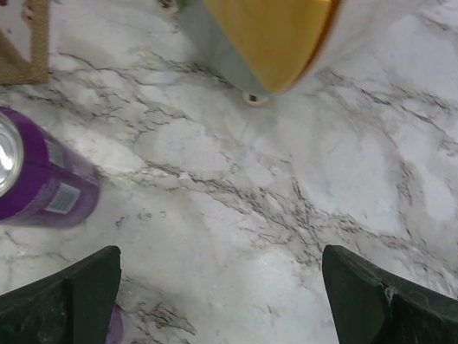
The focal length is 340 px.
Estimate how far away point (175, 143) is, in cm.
29.3
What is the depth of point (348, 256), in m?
0.126
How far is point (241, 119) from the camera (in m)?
0.301
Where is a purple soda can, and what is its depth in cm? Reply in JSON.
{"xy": [21, 178], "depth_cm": 17.2}
